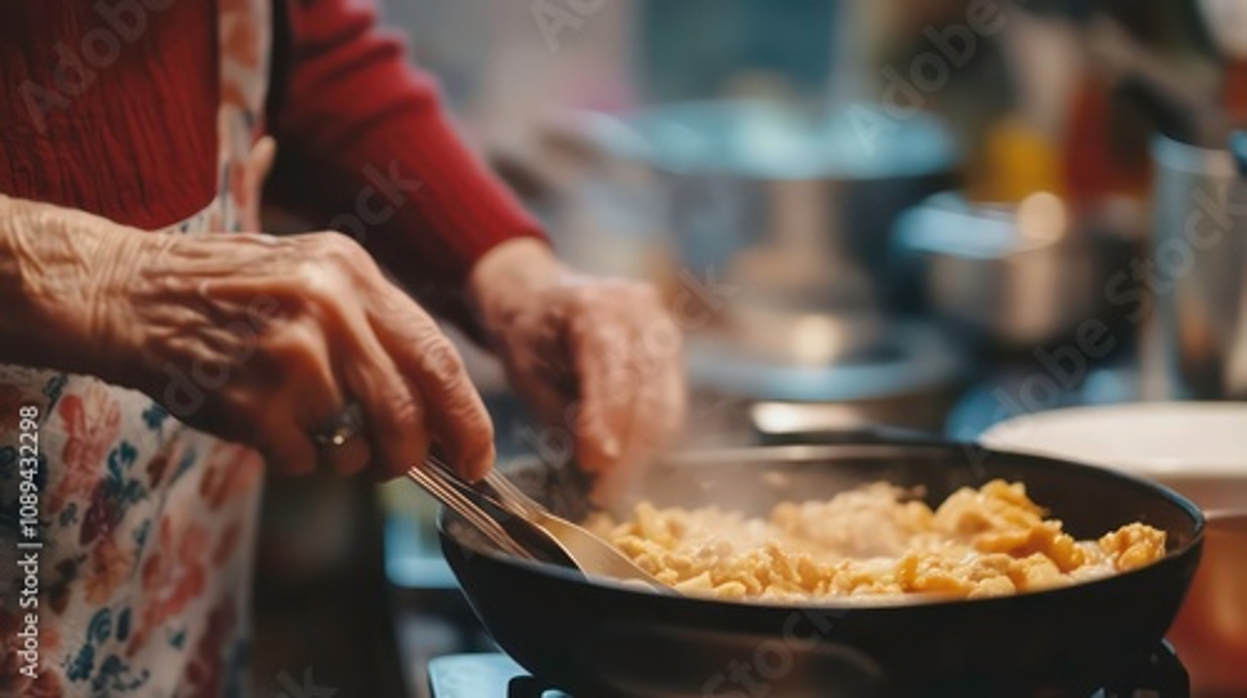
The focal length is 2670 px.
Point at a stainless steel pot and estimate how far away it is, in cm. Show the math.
Position in the image: (784, 190)
Opposite edges: (594, 140), (941, 188)
Apparent size = sqrt((941 - 594)^2 + (188 - 140)^2) = 350 px
True size: about 25.0 cm
Distance = focal length * true size / apparent size = 2670 * 25.0 / 350 = 190.7 cm
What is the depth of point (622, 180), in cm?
203.3
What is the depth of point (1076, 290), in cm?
184.4
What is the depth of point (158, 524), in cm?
123.7
